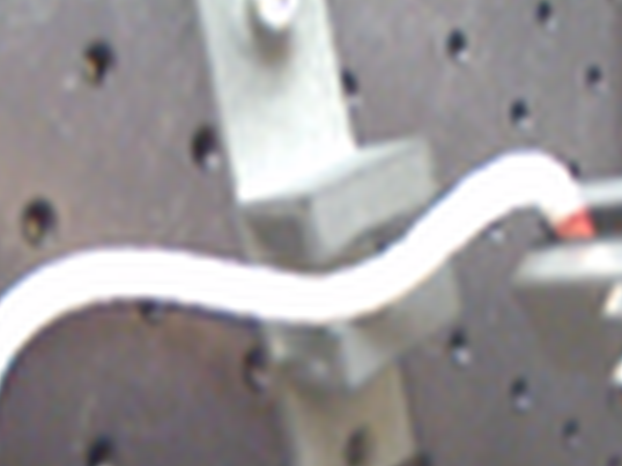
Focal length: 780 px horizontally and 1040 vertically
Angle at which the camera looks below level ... 58°
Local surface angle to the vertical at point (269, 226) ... 4°
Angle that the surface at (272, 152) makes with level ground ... 2°
